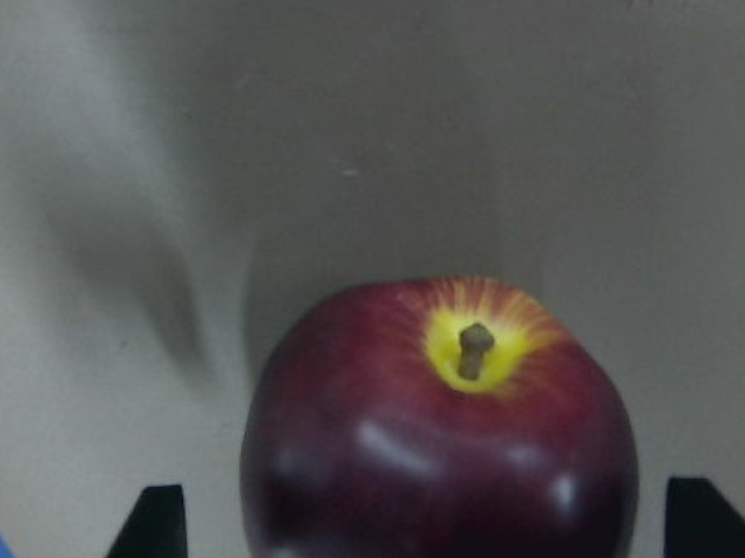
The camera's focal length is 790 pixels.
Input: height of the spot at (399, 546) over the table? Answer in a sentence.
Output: It's 5.8 cm up.
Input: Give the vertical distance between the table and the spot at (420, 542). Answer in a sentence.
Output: It's 5.8 cm up.
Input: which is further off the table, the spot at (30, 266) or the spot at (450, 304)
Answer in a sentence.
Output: It's the spot at (450, 304).
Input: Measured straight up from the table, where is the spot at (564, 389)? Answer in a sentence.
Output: Its height is 4.1 cm.
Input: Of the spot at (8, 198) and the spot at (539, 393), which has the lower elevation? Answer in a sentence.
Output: The spot at (8, 198) is lower.
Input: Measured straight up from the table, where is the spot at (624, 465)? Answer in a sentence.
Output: It's 4.3 cm up.
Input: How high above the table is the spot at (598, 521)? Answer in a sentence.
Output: Its height is 5.4 cm.
